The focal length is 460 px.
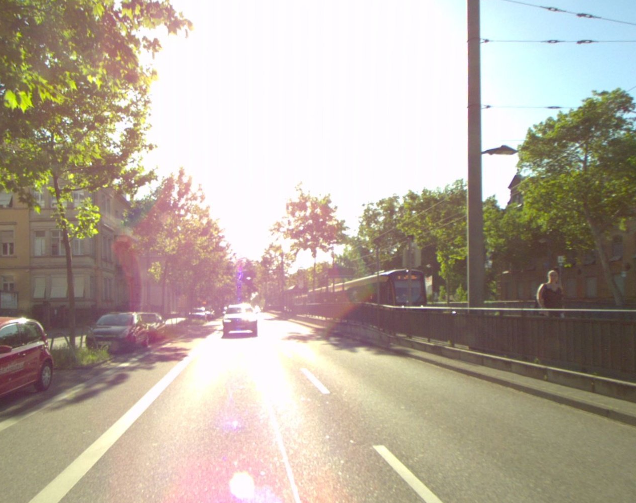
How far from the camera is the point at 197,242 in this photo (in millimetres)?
28198

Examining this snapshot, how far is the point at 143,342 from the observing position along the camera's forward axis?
55.7 feet

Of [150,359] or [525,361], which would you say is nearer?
[525,361]

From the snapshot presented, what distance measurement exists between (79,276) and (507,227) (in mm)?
41630

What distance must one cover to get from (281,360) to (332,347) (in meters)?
3.64

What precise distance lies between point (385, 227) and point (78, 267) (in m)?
49.4

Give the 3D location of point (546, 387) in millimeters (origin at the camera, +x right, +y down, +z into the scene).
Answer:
(3616, 2240, 7957)

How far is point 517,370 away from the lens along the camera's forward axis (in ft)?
28.8

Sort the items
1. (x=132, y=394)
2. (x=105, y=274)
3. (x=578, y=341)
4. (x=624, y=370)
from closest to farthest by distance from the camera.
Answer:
1. (x=624, y=370)
2. (x=578, y=341)
3. (x=132, y=394)
4. (x=105, y=274)

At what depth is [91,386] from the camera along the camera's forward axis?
9.32m

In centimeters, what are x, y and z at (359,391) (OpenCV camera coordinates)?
(72, 262, 858)

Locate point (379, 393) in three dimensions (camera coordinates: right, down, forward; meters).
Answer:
(1.05, 2.57, 8.31)

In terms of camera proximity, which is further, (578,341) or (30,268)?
(30,268)

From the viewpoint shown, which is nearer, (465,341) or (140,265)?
(465,341)

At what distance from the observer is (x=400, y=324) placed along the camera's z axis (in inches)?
599

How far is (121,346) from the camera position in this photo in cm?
1478

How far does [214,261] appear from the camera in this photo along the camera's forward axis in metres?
45.5

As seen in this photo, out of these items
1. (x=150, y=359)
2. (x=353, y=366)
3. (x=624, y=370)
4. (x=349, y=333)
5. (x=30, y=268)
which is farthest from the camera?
(x=30, y=268)

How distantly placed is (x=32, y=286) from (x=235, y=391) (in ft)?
118

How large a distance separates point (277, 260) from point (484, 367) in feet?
194

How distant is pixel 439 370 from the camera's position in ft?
34.8

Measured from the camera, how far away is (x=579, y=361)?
7550mm

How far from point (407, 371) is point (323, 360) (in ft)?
9.63
